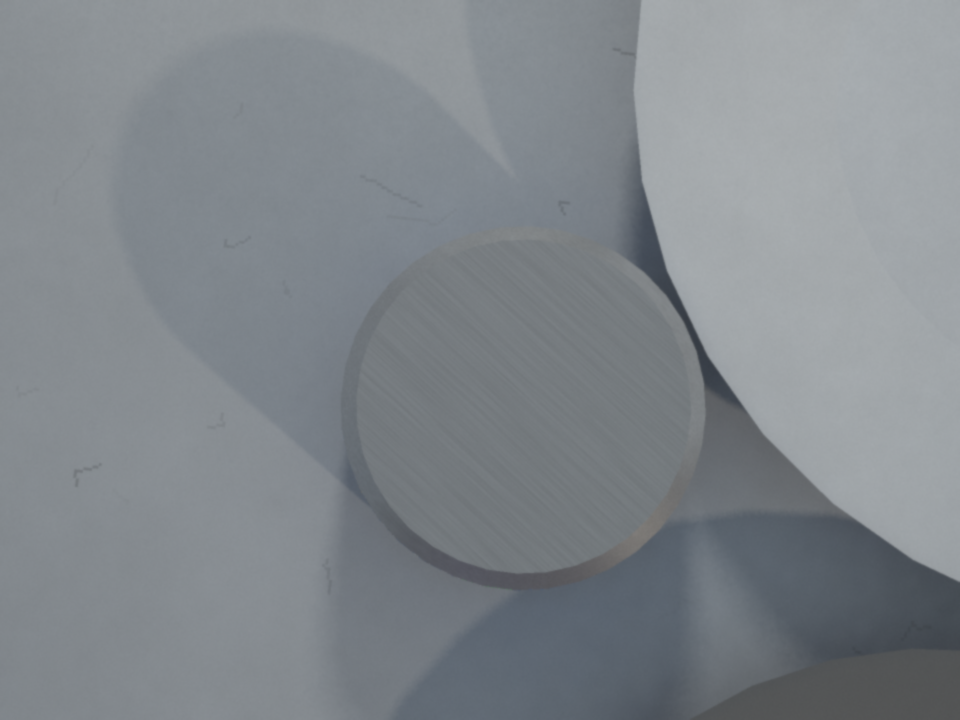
depth of the spot at <544, 569>	30.0 cm
measured depth of the spot at <566, 403>	30.4 cm
estimated depth of the spot at <806, 232>	33.5 cm
depth of the spot at <741, 321>	32.0 cm
distance from the spot at <415, 359> to the spot at <806, 232>	10.7 cm
the spot at <415, 359> camera depth	30.5 cm
the spot at <817, 293> range from camera	33.2 cm
